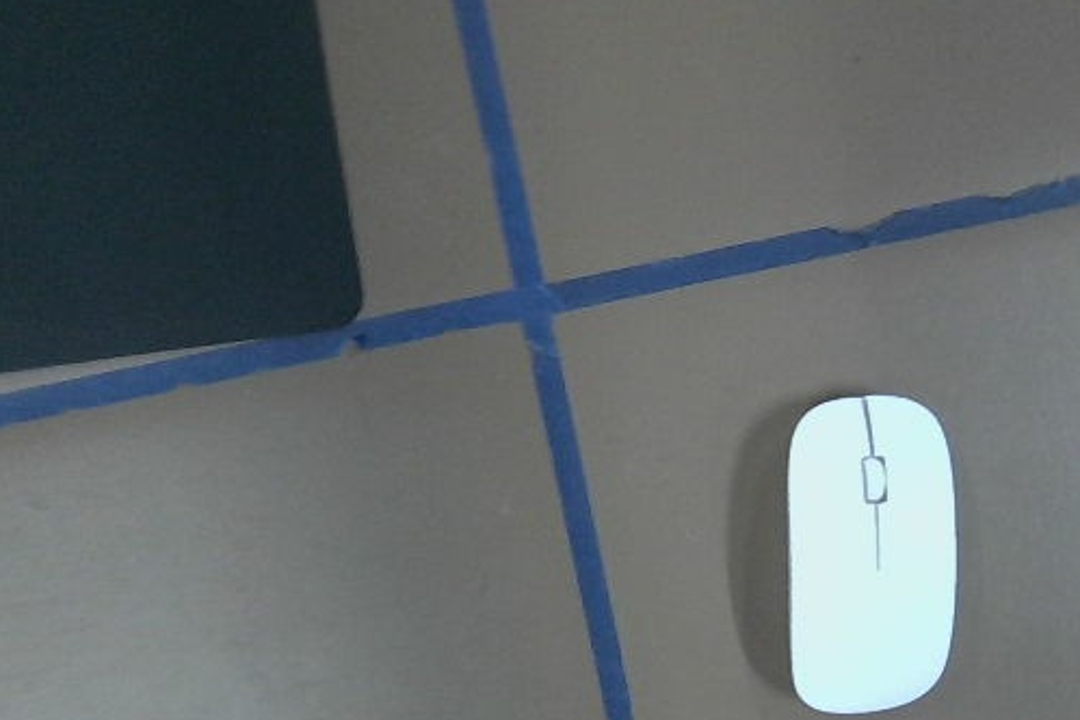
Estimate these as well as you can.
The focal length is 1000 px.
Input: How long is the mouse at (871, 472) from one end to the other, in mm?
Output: Maybe 112 millimetres.
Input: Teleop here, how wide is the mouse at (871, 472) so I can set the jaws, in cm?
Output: Around 5.8 centimetres across.
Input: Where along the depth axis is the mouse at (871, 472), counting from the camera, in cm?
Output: 33.6 centimetres.
